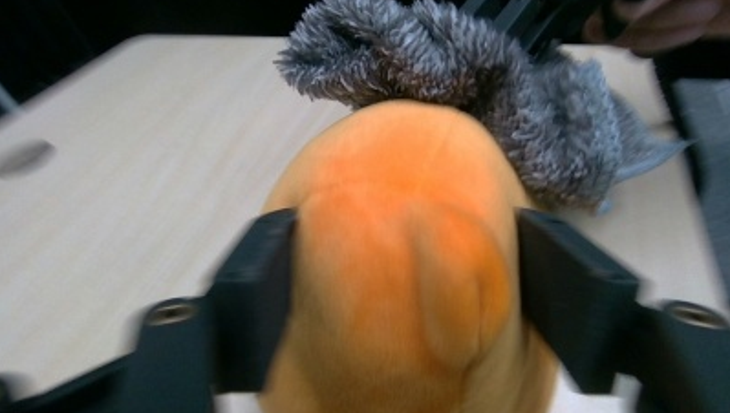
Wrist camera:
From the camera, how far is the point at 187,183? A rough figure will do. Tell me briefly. Approximately 30 centimeters.
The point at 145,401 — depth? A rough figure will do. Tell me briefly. About 5 centimeters from the camera.
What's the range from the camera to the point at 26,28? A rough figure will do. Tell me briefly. 141 centimeters.
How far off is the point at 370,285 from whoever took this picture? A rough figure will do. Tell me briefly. Close to 8 centimeters.
